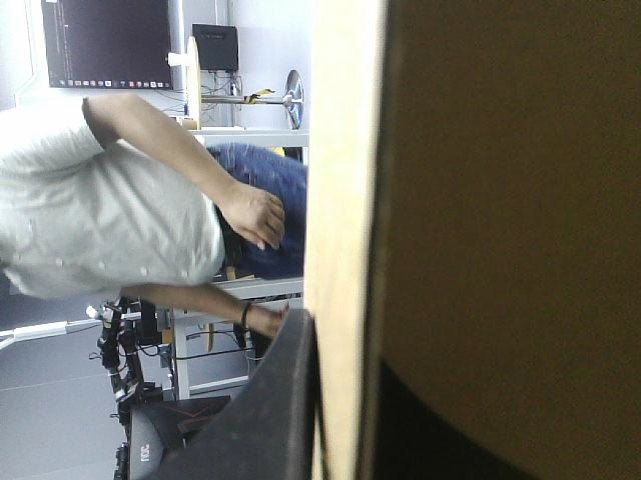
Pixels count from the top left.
Prompt: What's the distance to point <75, 35> from the camera position? Use m.
Response: 4.2 meters

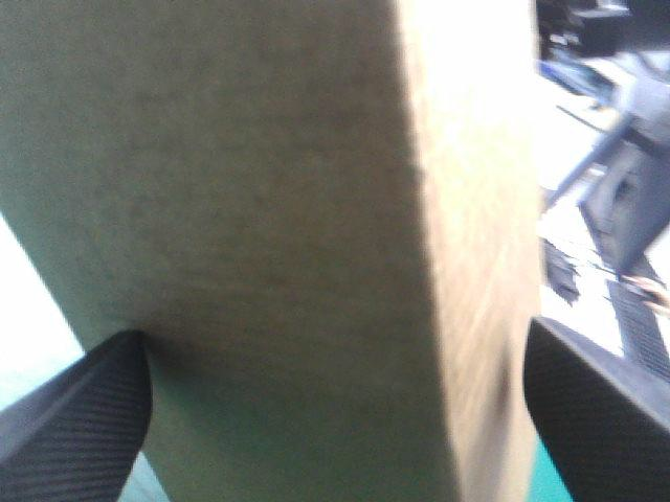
Prompt: What's the distance to point <585, 350> from the camera position? Use m.
Response: 0.1 meters

